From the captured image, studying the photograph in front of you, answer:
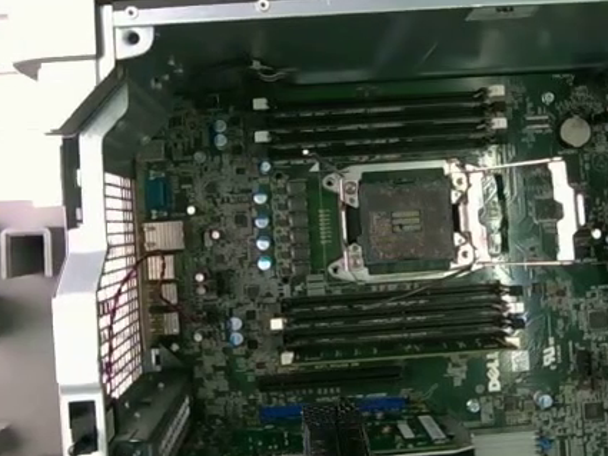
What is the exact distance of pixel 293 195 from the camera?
35.8 cm

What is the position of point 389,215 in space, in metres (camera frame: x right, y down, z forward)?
(0.054, -0.008, 0.362)

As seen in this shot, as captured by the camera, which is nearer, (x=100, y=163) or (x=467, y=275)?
(x=100, y=163)

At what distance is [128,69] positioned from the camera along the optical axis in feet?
0.73

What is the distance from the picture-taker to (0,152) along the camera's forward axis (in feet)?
1.23

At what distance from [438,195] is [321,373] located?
13.6 centimetres

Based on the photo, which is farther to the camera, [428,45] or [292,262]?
[292,262]

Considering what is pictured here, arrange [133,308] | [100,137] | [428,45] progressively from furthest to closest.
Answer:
[133,308]
[428,45]
[100,137]

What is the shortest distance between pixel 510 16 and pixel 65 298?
8.24 inches

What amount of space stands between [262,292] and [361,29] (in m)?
0.18

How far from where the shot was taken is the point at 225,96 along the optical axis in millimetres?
361

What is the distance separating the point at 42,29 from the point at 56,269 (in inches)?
6.85

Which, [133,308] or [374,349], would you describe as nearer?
[133,308]

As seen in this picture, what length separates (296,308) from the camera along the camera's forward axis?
0.36 meters

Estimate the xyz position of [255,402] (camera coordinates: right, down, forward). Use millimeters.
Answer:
(-31, 110, 364)

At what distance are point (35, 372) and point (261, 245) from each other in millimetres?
173

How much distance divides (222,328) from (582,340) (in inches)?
9.16

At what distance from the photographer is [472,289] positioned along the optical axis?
364 mm

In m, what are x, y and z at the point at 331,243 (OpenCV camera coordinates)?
(0.017, 0.010, 0.363)

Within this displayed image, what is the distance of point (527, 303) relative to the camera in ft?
1.21

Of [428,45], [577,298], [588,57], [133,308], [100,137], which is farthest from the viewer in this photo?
[577,298]

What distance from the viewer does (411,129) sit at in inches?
14.24

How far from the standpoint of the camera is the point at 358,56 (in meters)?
0.30
